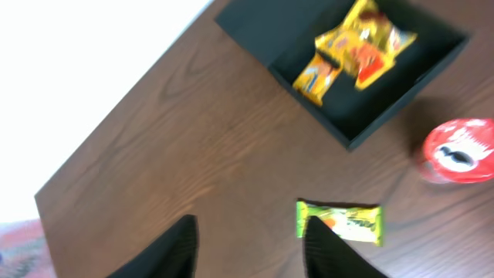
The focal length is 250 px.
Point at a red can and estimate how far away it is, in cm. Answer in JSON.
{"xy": [457, 155], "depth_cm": 27.5}
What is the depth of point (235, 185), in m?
0.482
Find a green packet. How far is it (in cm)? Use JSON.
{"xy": [356, 223], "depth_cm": 37.1}
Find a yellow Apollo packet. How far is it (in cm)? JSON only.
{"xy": [316, 78], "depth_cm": 42.3}
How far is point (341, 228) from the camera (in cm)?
37.7
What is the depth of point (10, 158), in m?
0.635
